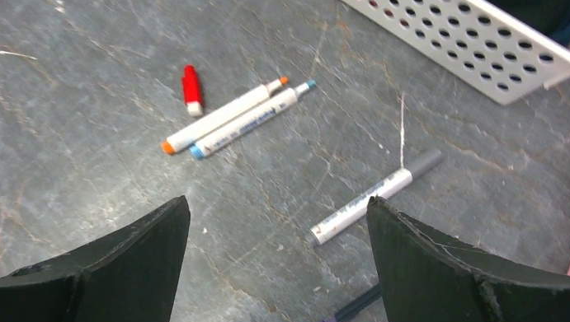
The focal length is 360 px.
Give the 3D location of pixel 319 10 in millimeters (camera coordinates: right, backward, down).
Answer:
(30, -309, -131)

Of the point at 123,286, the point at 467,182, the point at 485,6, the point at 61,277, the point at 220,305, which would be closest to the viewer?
the point at 61,277

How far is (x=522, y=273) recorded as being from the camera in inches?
2.83

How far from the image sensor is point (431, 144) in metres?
0.28

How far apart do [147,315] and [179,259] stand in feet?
0.11

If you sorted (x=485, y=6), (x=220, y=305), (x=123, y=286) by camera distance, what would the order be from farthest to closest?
(x=220, y=305) > (x=485, y=6) > (x=123, y=286)

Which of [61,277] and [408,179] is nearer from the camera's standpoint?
[61,277]

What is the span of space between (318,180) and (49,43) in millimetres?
256

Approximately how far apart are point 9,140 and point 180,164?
140mm

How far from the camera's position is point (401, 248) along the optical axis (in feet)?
0.35

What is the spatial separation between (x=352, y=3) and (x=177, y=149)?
0.621ft

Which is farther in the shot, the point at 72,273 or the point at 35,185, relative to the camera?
the point at 35,185

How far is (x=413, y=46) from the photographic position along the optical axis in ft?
0.97

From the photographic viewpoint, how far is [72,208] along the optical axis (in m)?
0.27

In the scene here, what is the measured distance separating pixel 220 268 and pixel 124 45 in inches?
7.93

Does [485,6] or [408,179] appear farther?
[408,179]

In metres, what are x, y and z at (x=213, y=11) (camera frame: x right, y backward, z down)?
(-0.062, -0.308, -0.129)

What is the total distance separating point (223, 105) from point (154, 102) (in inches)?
2.23

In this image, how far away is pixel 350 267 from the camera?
261 millimetres

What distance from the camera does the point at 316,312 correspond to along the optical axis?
0.25 metres

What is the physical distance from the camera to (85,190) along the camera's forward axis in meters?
0.27

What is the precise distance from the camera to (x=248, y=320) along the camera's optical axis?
0.25m

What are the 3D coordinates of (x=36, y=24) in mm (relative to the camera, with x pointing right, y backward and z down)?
(-214, -304, -118)
